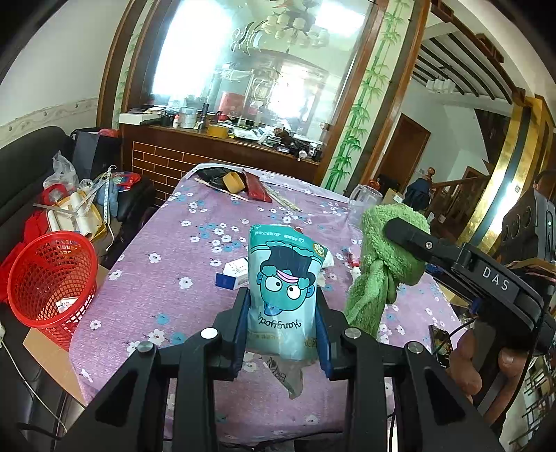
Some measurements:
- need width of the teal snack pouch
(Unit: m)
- My estimate is 0.034 metres.
